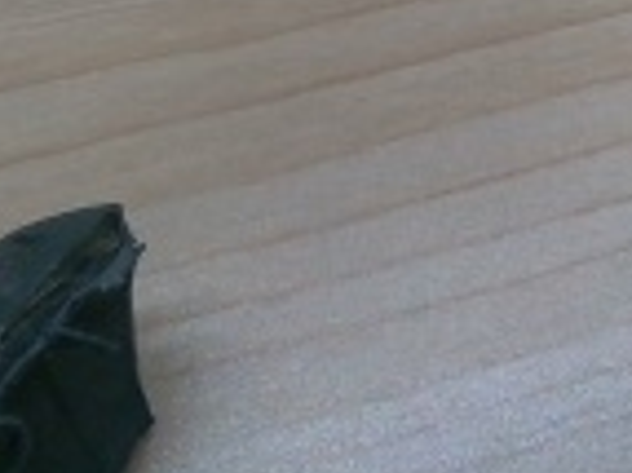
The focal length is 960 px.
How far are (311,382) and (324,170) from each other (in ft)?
0.09

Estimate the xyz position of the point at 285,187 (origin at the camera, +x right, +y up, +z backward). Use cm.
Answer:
(-0.4, 0.6, -12.2)

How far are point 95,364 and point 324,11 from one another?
69 mm

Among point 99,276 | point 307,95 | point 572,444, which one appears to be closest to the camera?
point 99,276

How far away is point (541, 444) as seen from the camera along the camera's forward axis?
10.7cm

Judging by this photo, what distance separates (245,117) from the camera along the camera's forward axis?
0.13 meters

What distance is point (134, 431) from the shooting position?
105 mm

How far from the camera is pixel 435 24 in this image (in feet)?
0.44

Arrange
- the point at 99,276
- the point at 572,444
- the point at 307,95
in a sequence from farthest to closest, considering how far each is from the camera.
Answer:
the point at 307,95
the point at 572,444
the point at 99,276

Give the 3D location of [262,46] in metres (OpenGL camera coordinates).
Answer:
(-0.007, 0.026, -0.131)

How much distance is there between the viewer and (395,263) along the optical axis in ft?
0.38

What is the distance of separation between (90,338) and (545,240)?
60mm

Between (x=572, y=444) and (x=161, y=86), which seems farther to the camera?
(x=161, y=86)

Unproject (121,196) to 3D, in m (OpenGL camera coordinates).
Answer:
(-0.024, 0.005, -0.121)

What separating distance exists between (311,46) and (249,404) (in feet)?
0.17

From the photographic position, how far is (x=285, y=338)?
11.3 cm

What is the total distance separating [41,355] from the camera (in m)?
0.07

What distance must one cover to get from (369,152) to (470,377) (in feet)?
0.11

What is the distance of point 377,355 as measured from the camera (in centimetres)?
11.2

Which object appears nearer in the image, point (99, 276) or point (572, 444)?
point (99, 276)

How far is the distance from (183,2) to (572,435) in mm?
77

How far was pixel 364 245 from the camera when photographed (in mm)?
118

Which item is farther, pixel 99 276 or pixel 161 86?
pixel 161 86
